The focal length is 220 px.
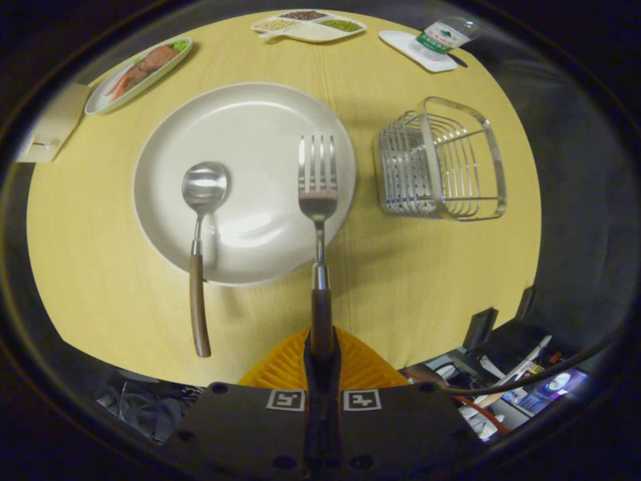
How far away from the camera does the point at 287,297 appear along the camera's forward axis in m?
0.220

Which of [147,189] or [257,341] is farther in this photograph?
[257,341]

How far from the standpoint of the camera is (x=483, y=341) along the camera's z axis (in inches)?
10.48

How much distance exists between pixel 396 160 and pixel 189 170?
0.641ft

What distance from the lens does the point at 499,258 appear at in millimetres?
264

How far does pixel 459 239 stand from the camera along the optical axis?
24.6cm

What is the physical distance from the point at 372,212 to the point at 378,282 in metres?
0.089

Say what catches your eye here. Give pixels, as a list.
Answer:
- wire cutlery holder [443, 164]

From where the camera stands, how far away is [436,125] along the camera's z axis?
0.732ft

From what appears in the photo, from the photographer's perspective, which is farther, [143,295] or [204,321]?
[143,295]

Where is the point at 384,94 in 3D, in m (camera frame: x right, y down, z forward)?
(0.079, -0.218, 0.212)

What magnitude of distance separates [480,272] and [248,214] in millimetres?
322

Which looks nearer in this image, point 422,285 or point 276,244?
point 276,244

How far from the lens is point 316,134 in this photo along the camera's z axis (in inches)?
7.68

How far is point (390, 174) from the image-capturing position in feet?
0.616

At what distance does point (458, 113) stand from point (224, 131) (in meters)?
0.331

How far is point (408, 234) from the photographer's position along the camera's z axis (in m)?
0.234

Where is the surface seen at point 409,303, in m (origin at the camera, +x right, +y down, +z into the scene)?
(0.109, 0.088, 0.242)
